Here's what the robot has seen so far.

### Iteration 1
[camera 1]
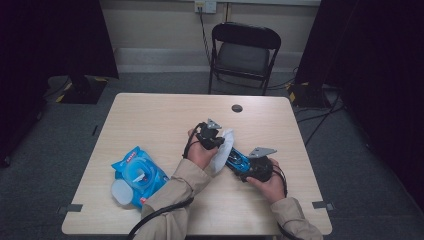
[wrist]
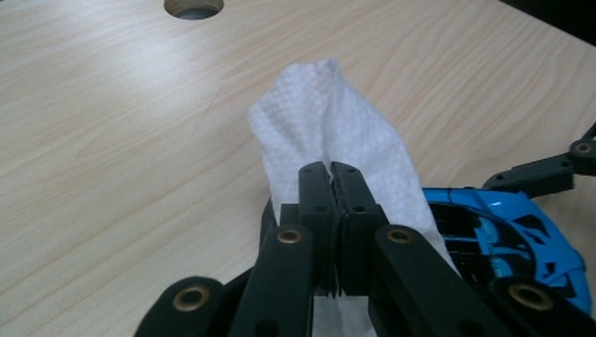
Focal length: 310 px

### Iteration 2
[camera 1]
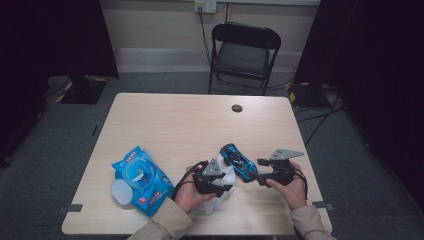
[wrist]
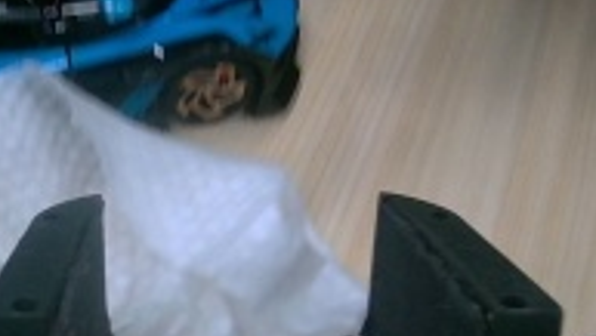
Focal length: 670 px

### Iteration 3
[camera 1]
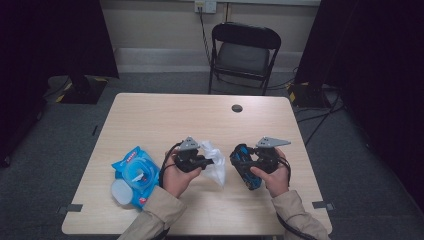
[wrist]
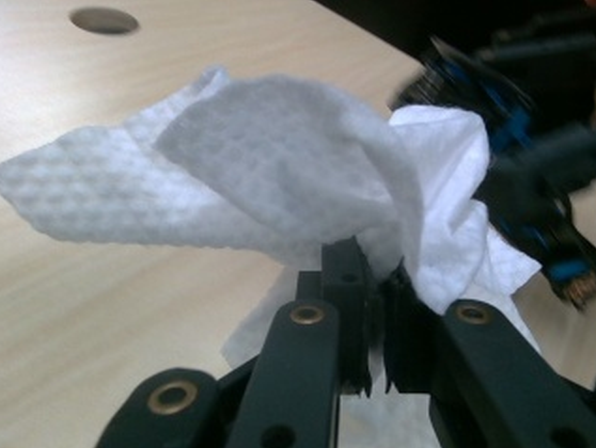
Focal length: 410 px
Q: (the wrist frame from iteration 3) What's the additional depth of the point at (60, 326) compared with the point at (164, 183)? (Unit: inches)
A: 3.1
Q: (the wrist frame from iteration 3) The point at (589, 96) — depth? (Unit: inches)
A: 7.1
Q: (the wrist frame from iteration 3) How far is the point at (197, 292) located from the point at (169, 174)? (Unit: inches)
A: 4.4
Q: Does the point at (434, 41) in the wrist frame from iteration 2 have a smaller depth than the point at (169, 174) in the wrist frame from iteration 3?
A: no
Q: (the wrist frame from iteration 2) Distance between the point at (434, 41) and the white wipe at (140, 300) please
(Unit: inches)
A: 5.2
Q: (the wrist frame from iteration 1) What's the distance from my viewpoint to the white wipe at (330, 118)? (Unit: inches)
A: 4.8
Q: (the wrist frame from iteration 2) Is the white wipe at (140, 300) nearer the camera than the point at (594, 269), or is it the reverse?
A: white wipe at (140, 300)
